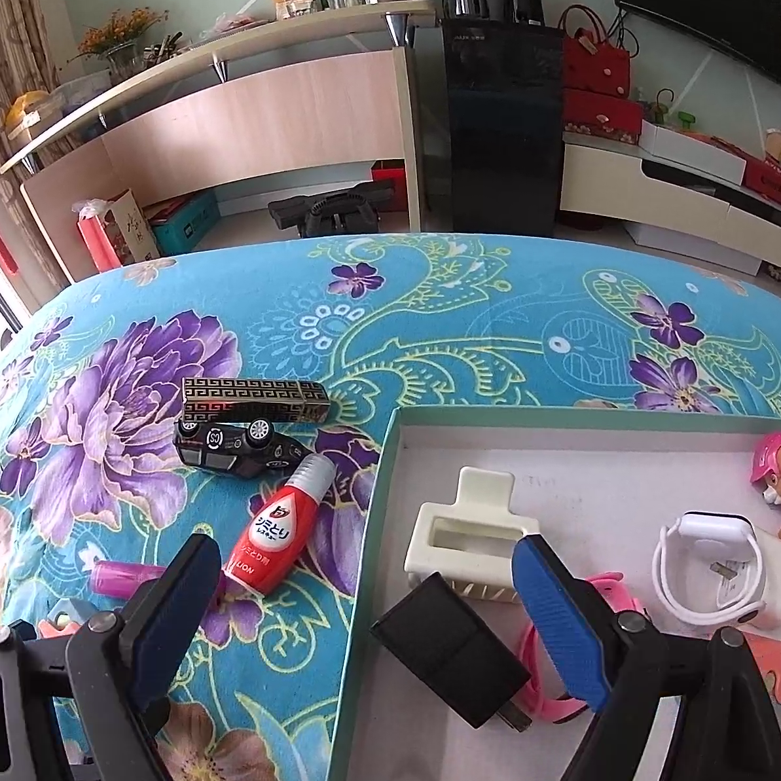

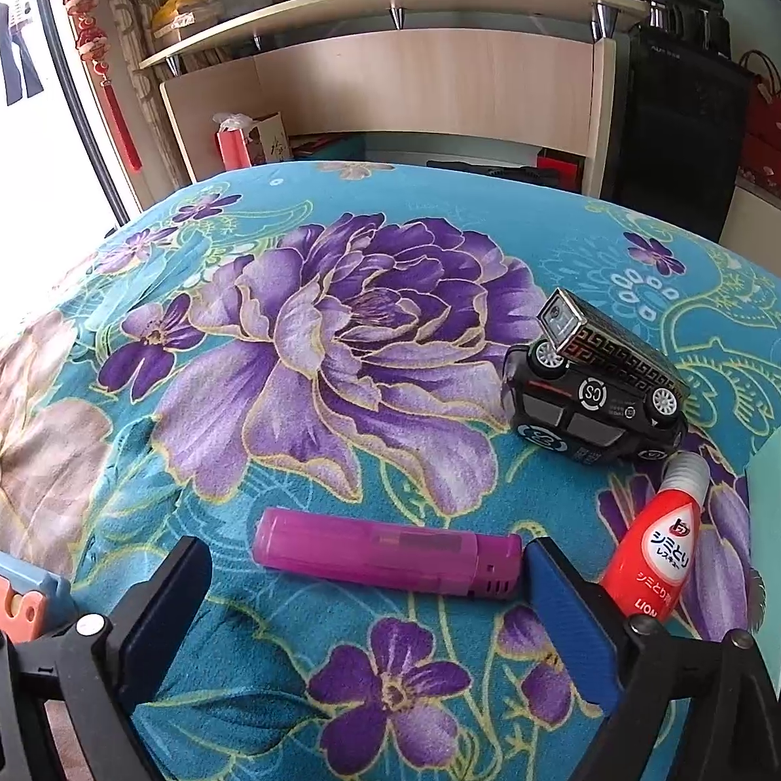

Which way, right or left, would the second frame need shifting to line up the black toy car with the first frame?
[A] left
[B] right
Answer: A
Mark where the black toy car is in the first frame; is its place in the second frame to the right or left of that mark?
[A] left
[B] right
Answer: B
